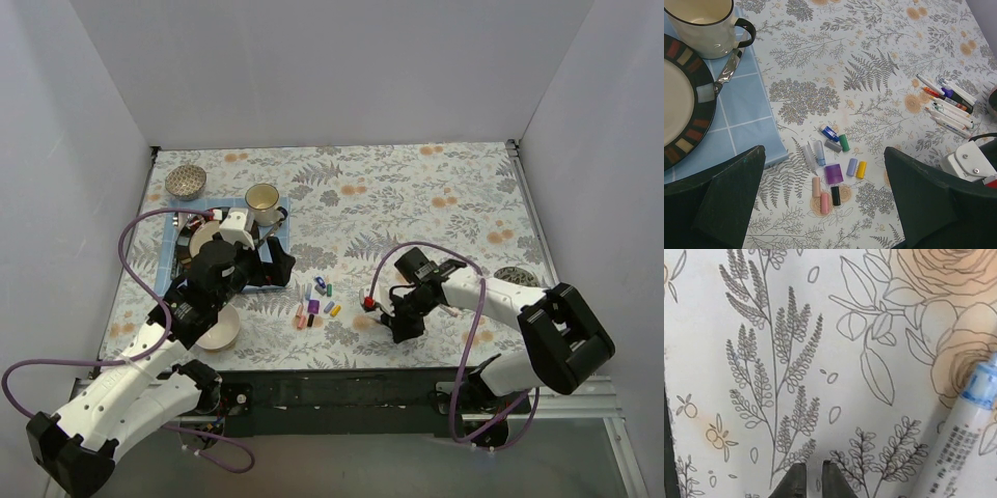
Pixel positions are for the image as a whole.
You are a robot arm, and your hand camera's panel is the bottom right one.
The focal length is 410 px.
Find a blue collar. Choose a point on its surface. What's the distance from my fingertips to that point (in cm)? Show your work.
Where the fingertips would meet: at (814, 472), depth ≈ 14.9 cm
Blue collar: at (985, 385), depth ≈ 12.4 cm
Ahead = object depth - fingertip depth = 12.4 - 14.9 = -2.5 cm
Right of the fingertips ≈ 5.2 cm
Down from the fingertips ≈ -3.0 cm
Straight-line distance = sqrt(ahead^2 + right^2 + down^2) = sqrt((-2.5)^2 + 5.2^2 + (-3.0)^2) = 6.5 cm
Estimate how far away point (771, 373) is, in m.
0.15
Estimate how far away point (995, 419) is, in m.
0.13
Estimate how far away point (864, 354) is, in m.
0.14
